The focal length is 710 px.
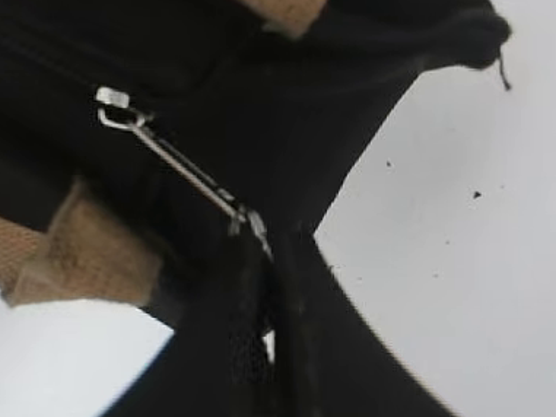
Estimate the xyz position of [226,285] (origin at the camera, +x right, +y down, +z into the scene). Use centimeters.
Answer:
(-0.7, 1.1, 10.0)

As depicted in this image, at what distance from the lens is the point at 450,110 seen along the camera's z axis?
1.023 ft

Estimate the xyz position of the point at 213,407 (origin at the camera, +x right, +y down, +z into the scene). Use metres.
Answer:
(-0.006, 0.020, 0.074)

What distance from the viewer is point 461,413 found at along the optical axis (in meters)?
0.346

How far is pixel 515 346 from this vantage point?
1.111 ft

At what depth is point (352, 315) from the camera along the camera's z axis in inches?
3.68

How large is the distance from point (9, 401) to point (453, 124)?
237 millimetres

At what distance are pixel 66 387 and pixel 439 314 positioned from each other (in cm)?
17.4

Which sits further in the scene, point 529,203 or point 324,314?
point 529,203

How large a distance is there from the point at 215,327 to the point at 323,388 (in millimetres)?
18

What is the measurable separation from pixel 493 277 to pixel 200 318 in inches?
10.31

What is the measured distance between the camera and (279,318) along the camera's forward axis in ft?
0.335

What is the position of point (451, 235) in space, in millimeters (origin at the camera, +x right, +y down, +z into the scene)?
(78, 12, 325)

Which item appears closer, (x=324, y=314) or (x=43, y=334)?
(x=324, y=314)

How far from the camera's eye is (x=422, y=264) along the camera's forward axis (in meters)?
0.328

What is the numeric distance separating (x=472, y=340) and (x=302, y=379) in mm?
274

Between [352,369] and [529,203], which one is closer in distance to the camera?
[352,369]

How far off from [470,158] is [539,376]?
10.9 centimetres

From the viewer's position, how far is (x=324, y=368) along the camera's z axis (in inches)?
3.23

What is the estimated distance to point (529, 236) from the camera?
326 mm

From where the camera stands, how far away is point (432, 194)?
32.1 centimetres
